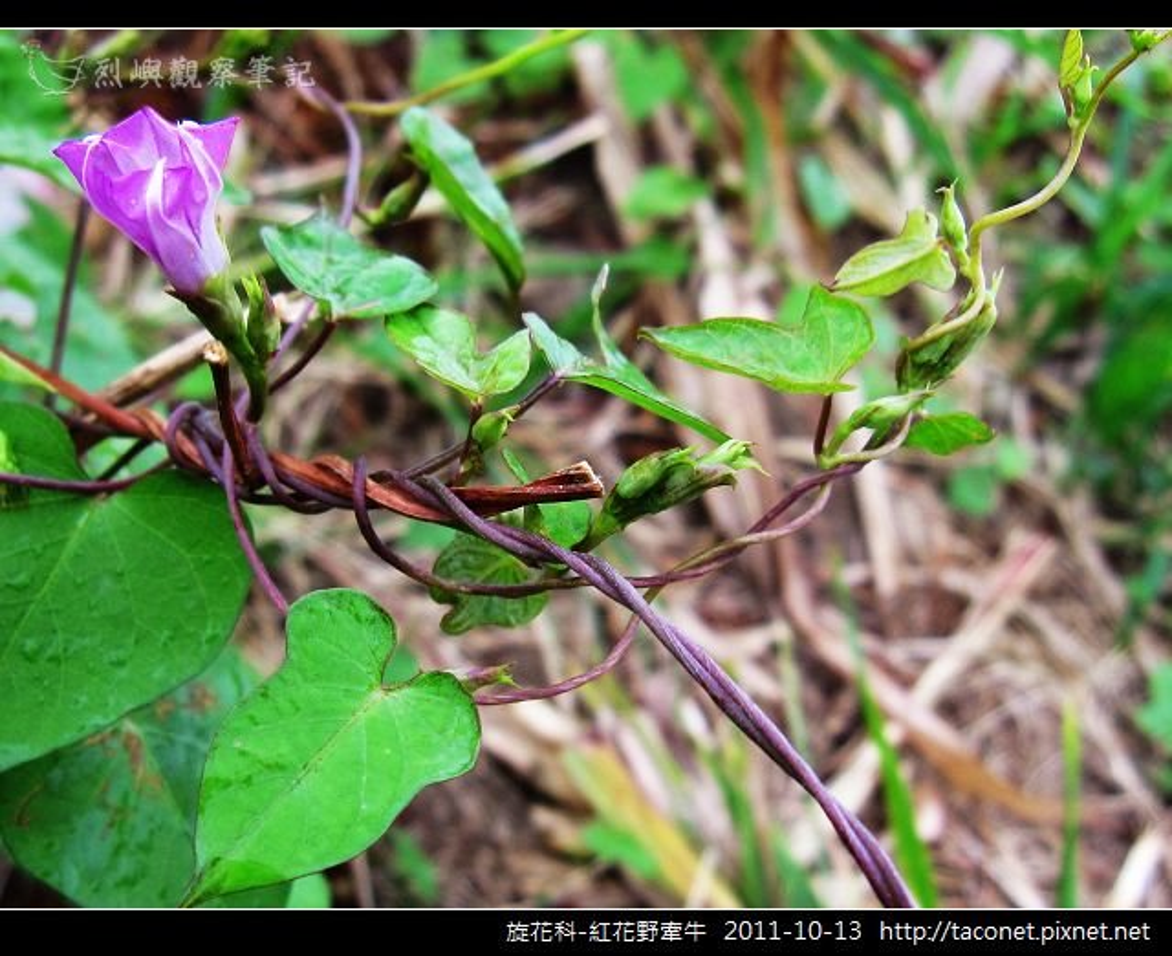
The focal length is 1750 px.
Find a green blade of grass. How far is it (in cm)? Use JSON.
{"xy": [890, 773], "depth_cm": 30.7}
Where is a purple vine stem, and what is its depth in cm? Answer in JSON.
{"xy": [709, 684], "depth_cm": 18.6}
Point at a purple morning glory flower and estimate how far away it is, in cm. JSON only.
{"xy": [160, 189], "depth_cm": 17.9}
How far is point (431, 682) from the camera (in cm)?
18.9
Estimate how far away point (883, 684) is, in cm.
39.7
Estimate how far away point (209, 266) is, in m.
0.184
